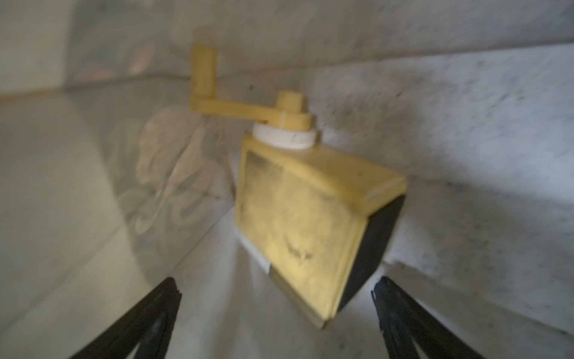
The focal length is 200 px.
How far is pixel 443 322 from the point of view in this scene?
0.094 meters

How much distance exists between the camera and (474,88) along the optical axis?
0.257 ft

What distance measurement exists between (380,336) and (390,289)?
0.035 m

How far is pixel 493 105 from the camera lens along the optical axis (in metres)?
0.076

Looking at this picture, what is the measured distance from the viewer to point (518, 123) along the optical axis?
7.3 centimetres

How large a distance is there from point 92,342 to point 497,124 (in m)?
0.155

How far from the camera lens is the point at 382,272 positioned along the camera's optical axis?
11.2 cm

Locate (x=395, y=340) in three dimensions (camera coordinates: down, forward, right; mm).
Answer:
(62, 82, 47)

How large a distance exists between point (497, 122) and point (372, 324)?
3.97 inches

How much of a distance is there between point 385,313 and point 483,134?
8.0cm

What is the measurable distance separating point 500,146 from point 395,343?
8.3 cm

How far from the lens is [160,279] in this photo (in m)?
0.135

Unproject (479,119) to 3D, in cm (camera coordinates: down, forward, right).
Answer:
(-2.1, 7.9, 7.9)

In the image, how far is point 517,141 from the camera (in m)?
0.074

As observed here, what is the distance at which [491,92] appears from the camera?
76 millimetres

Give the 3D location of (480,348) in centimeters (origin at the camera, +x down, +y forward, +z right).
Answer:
(6.9, 8.7, 8.7)

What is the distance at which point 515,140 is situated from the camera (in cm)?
7.5
